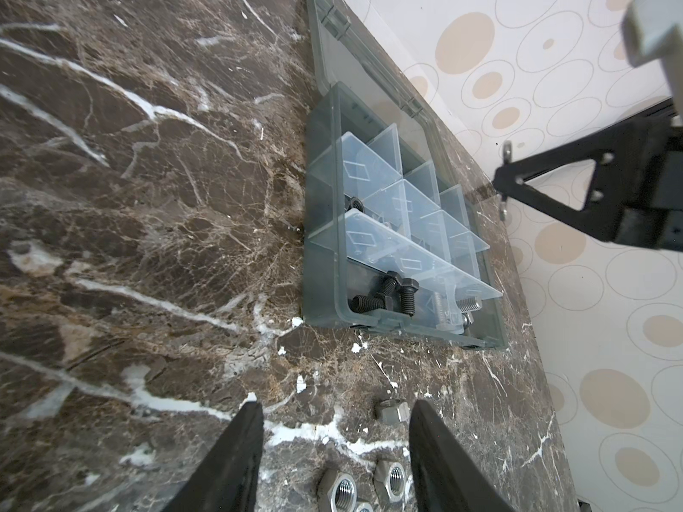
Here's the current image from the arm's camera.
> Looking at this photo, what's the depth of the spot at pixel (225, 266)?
18.0 cm
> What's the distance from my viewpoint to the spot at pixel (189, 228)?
17.1 cm
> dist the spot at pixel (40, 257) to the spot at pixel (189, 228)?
6.5 cm
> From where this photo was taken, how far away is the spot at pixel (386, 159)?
28.6 cm
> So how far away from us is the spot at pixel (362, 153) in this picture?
24.0 cm
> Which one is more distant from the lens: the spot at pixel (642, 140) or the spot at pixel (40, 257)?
The spot at pixel (642, 140)
